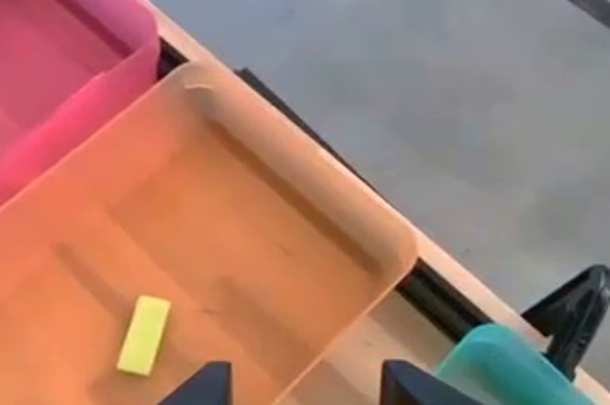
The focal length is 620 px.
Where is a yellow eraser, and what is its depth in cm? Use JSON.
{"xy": [142, 337], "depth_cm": 37.8}
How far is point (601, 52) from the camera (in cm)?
153.5
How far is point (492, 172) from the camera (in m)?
1.41
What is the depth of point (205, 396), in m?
0.09
